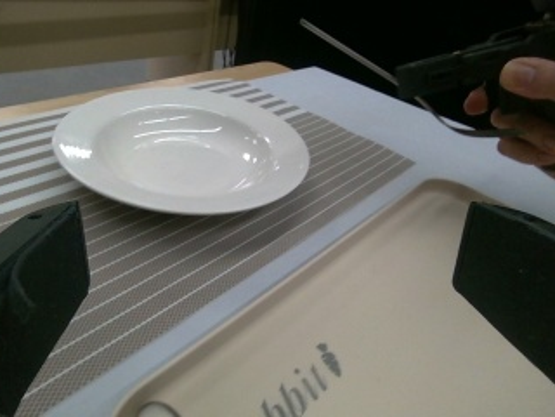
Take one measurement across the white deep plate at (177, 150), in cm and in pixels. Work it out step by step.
True size ~ 20.6 cm
Opposite edges: (54, 150), (306, 150)
Size in the image = 306 - 54 = 252 px
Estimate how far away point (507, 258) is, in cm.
8.1
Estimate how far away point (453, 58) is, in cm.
27.2
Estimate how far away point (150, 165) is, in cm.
33.3
